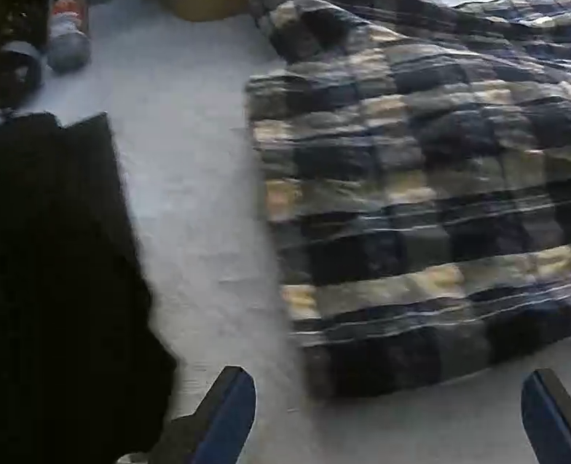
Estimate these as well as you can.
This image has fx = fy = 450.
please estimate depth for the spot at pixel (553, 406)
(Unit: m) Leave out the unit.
0.078
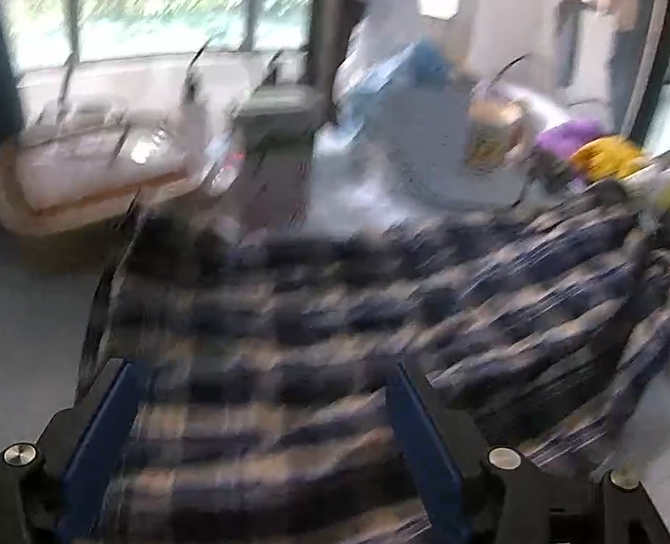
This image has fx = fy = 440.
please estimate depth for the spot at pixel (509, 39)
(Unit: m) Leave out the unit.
1.978
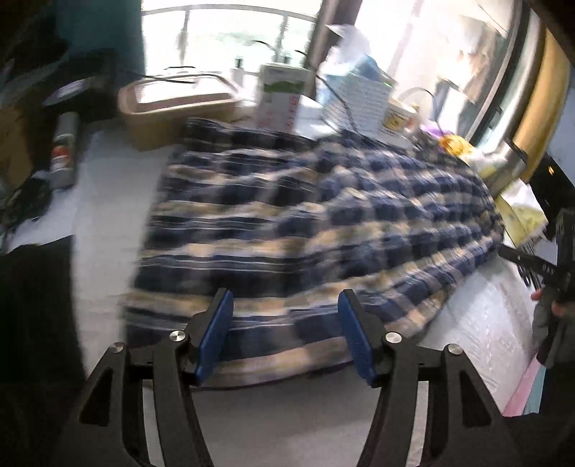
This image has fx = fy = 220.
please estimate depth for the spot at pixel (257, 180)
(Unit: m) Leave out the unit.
0.197
